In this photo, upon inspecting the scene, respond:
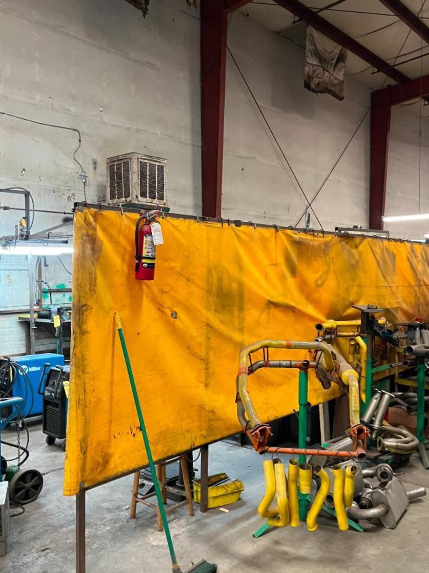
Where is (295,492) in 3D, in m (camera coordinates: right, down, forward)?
(0.51, 1.30, 3.02)

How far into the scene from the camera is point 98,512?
355cm

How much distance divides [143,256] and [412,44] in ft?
31.3

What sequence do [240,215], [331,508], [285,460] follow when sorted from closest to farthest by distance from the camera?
[331,508] → [285,460] → [240,215]

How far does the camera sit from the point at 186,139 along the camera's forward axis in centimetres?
762

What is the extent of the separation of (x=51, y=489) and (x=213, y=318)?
2006 mm

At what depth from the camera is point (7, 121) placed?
225 inches

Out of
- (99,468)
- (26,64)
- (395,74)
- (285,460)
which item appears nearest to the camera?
(99,468)

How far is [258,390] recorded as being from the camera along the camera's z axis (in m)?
3.88

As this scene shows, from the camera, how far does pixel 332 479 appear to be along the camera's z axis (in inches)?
133

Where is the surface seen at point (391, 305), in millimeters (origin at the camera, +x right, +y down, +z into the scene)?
(2122, 229, 5732)

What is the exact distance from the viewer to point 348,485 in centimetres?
299

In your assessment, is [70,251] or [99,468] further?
[70,251]

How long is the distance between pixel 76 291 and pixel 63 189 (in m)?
3.93

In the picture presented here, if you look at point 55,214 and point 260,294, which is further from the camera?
point 55,214

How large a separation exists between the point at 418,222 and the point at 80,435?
13.4 metres

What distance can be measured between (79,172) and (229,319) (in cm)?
372

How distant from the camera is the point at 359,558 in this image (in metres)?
2.93

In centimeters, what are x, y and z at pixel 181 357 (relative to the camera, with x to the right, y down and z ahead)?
(-22, 48, 329)

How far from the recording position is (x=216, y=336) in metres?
3.55

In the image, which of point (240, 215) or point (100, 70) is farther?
point (240, 215)

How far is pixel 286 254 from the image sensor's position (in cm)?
422

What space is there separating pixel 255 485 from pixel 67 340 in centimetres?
377
